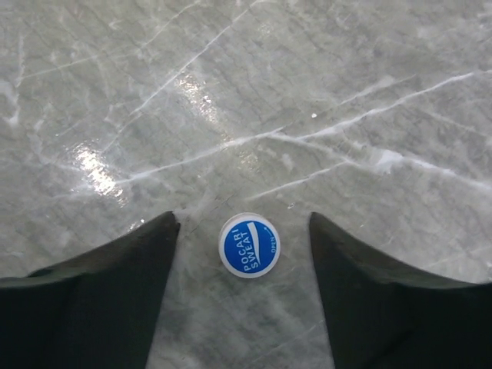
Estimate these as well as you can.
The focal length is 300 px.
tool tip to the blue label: 15mm
